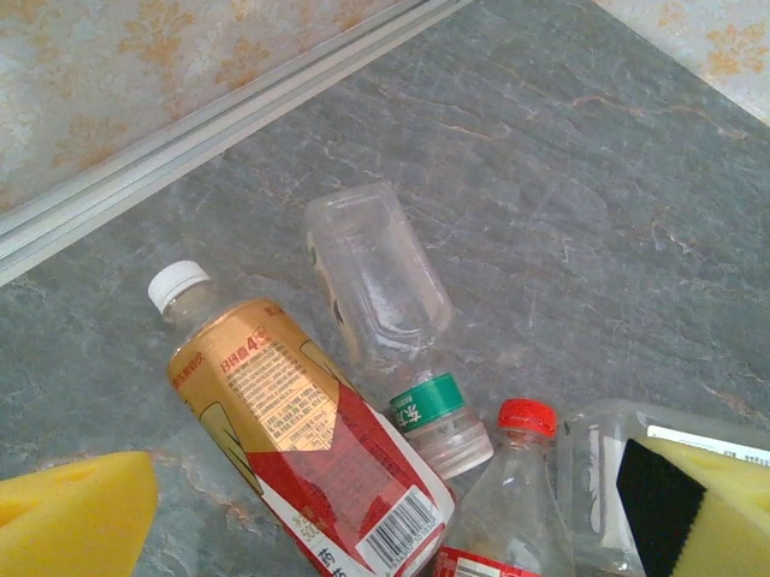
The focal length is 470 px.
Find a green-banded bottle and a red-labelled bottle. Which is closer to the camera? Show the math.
Green-banded bottle: at (379, 289), depth: about 24.9 cm
Red-labelled bottle: at (307, 451), depth: about 19.8 cm
Compare the depths: 19.8 < 24.9
Closer: red-labelled bottle
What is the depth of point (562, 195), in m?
0.378
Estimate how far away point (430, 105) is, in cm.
39.2
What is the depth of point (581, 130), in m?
0.416
